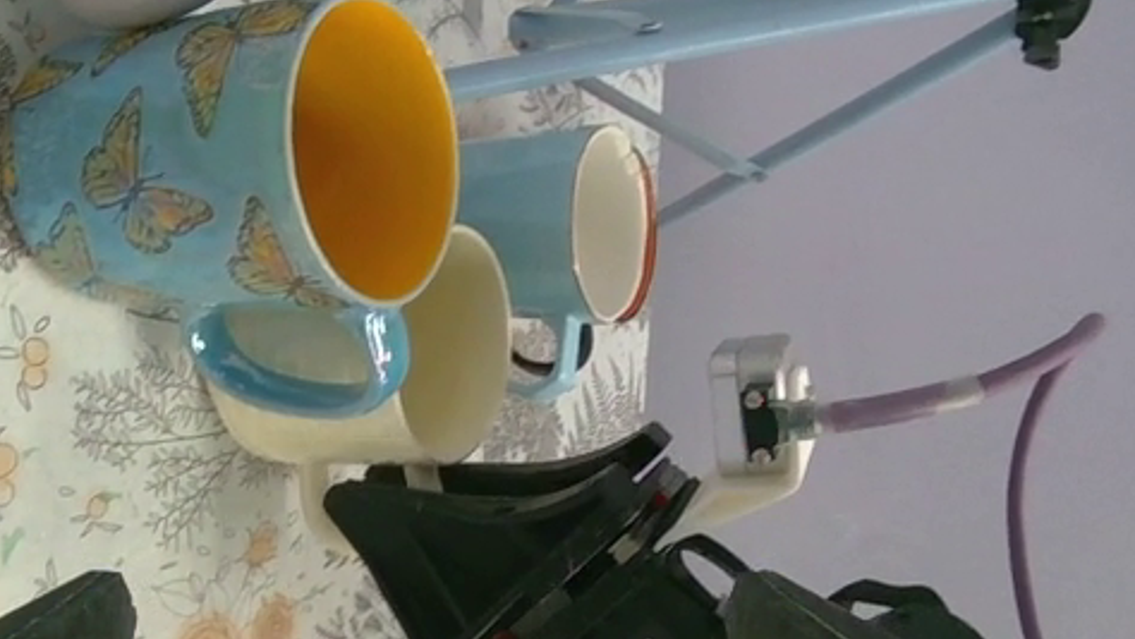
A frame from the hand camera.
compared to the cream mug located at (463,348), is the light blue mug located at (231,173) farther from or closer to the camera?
closer

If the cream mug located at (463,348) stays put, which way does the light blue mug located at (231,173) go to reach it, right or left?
right

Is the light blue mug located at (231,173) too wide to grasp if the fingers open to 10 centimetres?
yes

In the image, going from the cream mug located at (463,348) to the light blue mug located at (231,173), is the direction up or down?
up

